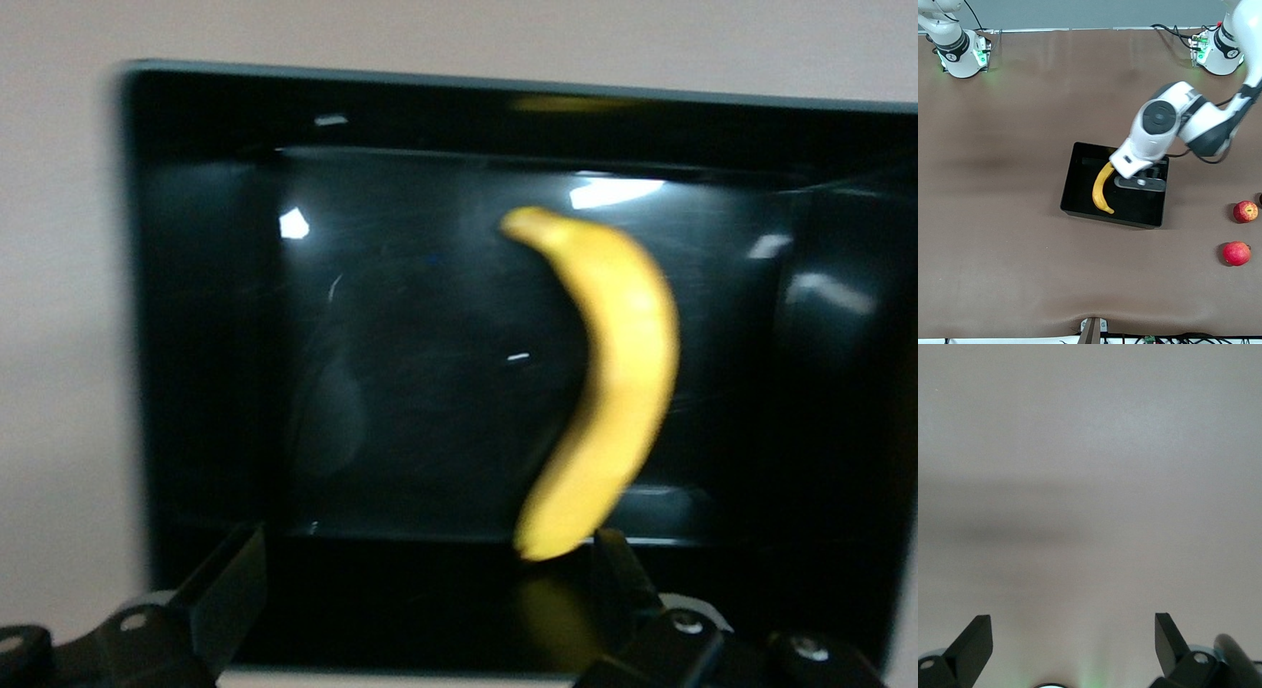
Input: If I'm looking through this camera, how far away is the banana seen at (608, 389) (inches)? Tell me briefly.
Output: Roughly 10.7 inches from the viewpoint.
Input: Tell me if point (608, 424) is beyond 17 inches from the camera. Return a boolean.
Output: False
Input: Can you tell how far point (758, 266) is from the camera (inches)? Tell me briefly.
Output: I'd say 11.9 inches.
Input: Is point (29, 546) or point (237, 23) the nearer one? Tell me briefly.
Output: Point (237, 23) is nearer the lens.
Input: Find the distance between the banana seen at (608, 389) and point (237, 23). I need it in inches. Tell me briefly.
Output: Around 10.2 inches, point to point.
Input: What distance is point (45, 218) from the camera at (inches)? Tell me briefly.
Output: Point (45, 218) sits about 11.4 inches away.
